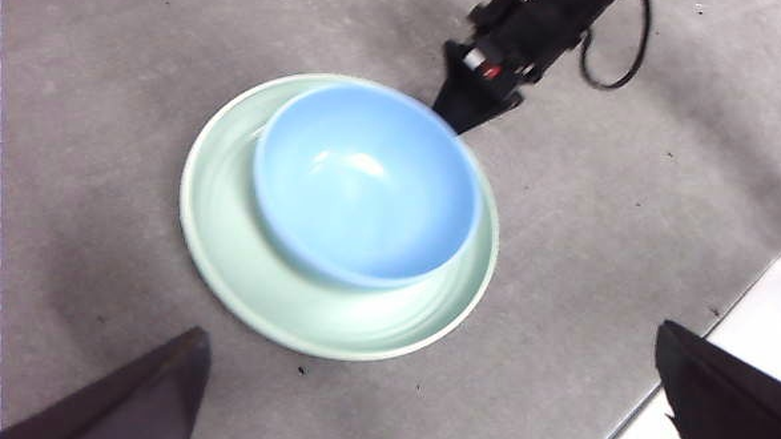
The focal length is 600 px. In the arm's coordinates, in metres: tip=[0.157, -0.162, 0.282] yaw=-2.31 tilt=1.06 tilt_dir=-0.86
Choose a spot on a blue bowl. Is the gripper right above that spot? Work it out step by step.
Blue bowl: at (367, 188)
Where the gripper would land: below the image
Offset right in the image ≈ -0.005 m
Offset up in the image ≈ 0.221 m
Image right, in the arm's axes = (cos(yaw), sin(yaw)) = (cos(-2.31), sin(-2.31)) = (-0.674, -0.739)
Image up, in the arm's axes = (-sin(yaw), cos(yaw)) = (0.739, -0.674)
Move = offset right · image right + offset up · image up = -0.005 · (-0.674, -0.739) + 0.221 · (0.739, -0.674) = (0.167, -0.145) m
Target = tip + move = (0.157, -0.162) + (0.167, -0.145) = (0.324, -0.307) m
Distance to move = √(0.167² + (-0.145)²) = 0.221 m
Lined up (within 0.02 m)? 0.221 ≥ 0.02, so no
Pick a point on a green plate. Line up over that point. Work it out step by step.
Green plate: at (312, 315)
Where the gripper would land: below the image
Offset right in the image ≈ -0.032 m
Offset up in the image ≈ 0.124 m
Image right, in the arm's axes = (cos(yaw), sin(yaw)) = (cos(-2.31), sin(-2.31)) = (-0.674, -0.739)
Image up, in the arm's axes = (-sin(yaw), cos(yaw)) = (0.739, -0.674)
Move = offset right · image right + offset up · image up = -0.032 · (-0.674, -0.739) + 0.124 · (0.739, -0.674) = (0.113, -0.060) m
Target = tip + move = (0.157, -0.162) + (0.113, -0.060) = (0.270, -0.222) m
Distance to move = √(0.113² + (-0.060)²) = 0.128 m
Already lined up (within 0.02 m)? 0.128 ≥ 0.02, so no
